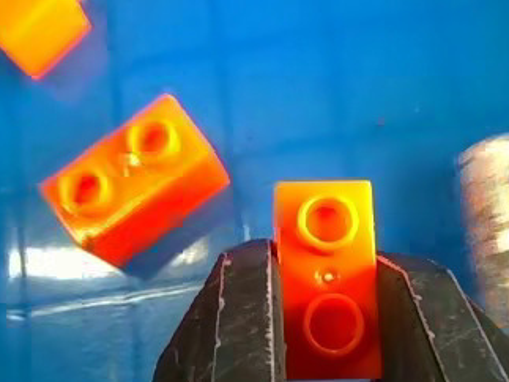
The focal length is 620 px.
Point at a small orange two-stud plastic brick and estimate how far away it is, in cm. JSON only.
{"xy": [117, 209], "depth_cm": 10.8}
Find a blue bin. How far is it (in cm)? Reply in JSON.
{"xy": [372, 24], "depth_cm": 14.0}
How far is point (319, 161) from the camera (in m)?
0.128
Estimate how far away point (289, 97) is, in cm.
13.5
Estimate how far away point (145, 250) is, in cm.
12.8
